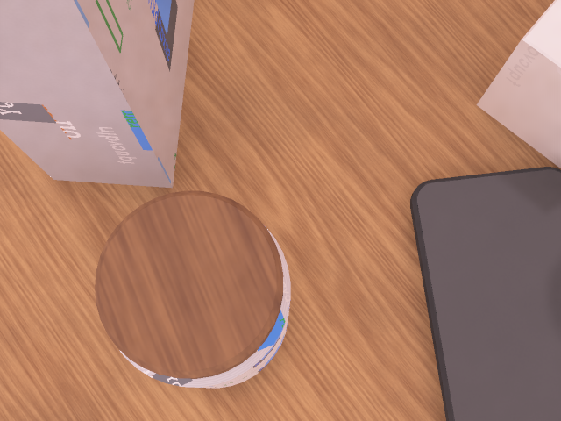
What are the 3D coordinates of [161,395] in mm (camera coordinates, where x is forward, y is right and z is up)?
(293, -50, -77)

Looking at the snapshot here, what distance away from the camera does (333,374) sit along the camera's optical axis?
0.968ft

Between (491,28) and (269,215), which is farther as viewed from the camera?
(491,28)

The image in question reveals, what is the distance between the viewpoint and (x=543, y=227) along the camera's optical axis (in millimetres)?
303

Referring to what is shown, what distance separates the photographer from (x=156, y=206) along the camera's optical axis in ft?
0.706

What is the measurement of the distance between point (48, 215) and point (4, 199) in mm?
21

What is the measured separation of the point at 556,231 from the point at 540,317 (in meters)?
0.039

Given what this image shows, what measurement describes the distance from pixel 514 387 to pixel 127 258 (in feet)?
0.558

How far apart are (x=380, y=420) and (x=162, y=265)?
0.132 meters

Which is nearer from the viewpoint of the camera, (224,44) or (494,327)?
(494,327)

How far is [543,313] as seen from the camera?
0.963 feet

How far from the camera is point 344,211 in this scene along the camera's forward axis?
31.3 cm

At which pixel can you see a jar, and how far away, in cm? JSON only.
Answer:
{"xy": [194, 290], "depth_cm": 20.9}

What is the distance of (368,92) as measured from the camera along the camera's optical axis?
12.88 inches

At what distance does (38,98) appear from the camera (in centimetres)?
22.4

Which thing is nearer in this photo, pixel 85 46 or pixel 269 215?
pixel 85 46

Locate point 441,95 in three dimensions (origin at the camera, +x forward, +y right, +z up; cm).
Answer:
(32.7, 7.5, 5.4)

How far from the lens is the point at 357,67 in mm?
330
